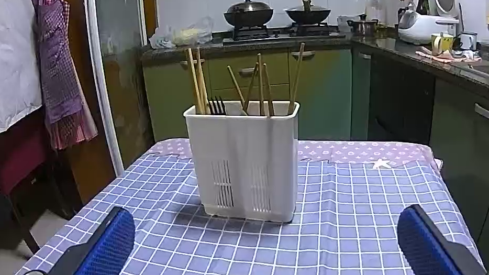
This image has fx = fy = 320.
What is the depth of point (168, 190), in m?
0.53
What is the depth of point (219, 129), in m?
0.40
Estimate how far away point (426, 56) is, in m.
1.17
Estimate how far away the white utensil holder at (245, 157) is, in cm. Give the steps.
Physical size ≈ 14.0 cm
Edges: (193, 159), (296, 161)
Size in pixels = sqrt((296 - 193)^2 + (161 - 159)^2) = 103 px
Depth = focal length * physical size / size in pixels = 320 * 14.0 / 103 = 43.5 cm
